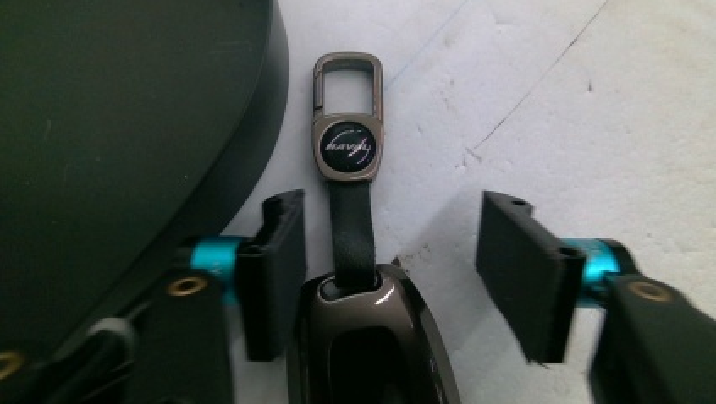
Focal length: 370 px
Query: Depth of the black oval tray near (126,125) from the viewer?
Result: 113 mm
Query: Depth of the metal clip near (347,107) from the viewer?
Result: 116 mm
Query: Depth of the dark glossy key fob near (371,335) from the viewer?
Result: 87 mm
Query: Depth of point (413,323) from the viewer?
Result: 88 mm
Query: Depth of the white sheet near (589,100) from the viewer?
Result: 120 mm
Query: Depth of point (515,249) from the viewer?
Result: 77 mm
